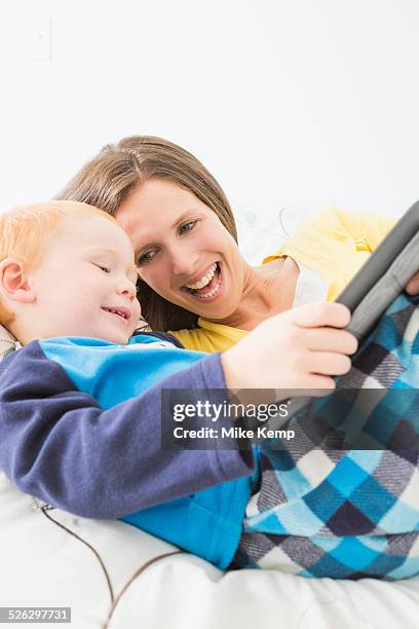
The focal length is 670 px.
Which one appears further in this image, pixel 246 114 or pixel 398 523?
pixel 246 114

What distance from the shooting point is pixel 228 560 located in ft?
2.35

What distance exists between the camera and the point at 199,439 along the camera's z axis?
0.59m

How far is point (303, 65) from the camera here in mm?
2123

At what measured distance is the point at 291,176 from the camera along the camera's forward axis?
2195mm

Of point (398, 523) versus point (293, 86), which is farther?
point (293, 86)

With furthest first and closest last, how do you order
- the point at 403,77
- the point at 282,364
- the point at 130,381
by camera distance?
the point at 403,77, the point at 130,381, the point at 282,364

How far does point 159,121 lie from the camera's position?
2254 mm

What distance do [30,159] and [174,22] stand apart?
68 cm

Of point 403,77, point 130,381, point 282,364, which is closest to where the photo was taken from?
point 282,364

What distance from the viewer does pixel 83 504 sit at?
63 centimetres

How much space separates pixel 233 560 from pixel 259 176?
166 centimetres

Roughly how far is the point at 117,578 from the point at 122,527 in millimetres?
58

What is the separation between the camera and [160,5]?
2.19 metres

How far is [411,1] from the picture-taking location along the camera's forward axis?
201 cm

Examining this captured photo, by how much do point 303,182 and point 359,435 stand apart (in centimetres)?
166

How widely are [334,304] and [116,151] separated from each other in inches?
34.5

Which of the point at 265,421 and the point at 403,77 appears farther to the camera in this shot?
the point at 403,77

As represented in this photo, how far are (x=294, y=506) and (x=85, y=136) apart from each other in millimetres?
1919

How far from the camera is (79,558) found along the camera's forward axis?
0.67m

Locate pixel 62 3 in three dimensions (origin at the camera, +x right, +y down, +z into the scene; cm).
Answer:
(-50, -104, 227)

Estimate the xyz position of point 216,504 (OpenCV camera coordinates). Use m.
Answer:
(0.01, 0.20, 0.70)

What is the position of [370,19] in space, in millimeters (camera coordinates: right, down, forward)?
(487, -894, 2041)
